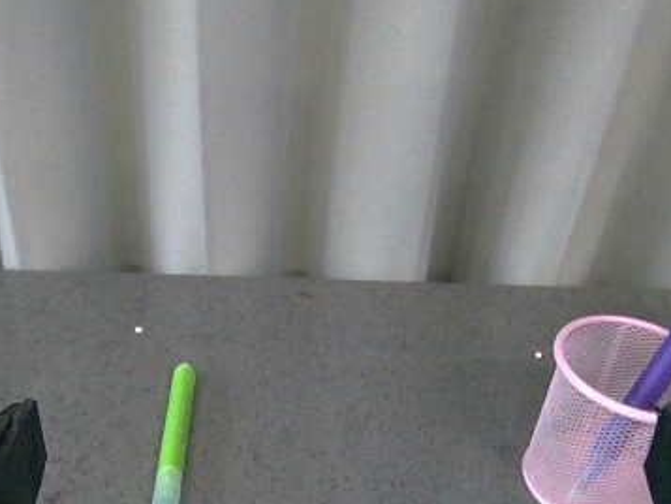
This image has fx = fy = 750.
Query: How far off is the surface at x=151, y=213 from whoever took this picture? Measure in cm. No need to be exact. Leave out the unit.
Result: 63
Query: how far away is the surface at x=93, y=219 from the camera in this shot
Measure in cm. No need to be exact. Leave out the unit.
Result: 63
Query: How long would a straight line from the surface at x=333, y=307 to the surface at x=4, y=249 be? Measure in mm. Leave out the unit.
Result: 282
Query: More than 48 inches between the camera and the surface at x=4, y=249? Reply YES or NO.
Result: NO
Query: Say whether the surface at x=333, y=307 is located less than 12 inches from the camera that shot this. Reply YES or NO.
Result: NO
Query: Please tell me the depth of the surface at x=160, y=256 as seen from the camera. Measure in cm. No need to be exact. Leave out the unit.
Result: 64
